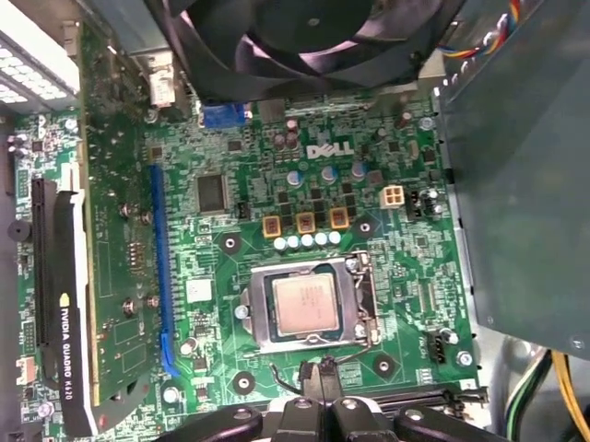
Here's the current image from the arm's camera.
Q1. To check whether a tray fits between them, you run a ruler from the cooling fan toward the graphics card @ [69, 305]. Which way in the picture does it point, right or left?
A1. left

Q2. If a background remover erased everything farther away than the nearer of the cooling fan and the cpu, would the cooling fan survive?
A2. yes

Q3. Suppose you skip the cpu except when it is farther from the camera than the cooling fan. Do you skip the cpu?
A3. no

Q4. If a sideways scanning beam hits the graphics card @ [69, 305] after the cooling fan, is it travelling toward the left or right?
A4. left

Q5. Scanning this photo from top to bottom, which of the graphics card @ [69, 305] or the cooling fan do you reach last?
A5. the graphics card

Q6. If you slide a card upward over the picture from the bottom, which of the cpu or the cooling fan disappears sooner?
A6. the cpu

